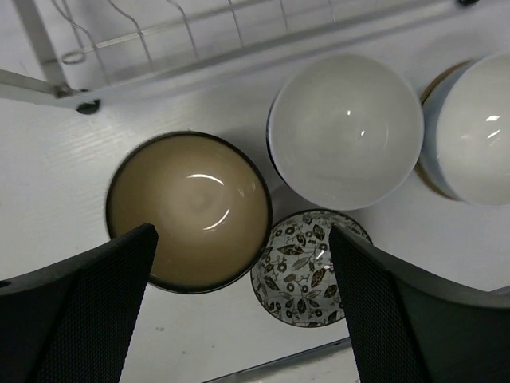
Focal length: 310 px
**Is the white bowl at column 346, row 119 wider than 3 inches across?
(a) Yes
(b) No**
(a)

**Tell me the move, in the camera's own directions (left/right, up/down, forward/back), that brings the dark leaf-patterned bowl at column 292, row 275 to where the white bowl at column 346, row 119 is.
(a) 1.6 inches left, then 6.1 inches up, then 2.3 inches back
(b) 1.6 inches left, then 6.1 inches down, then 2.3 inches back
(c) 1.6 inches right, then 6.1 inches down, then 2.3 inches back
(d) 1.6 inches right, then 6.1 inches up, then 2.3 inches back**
(d)

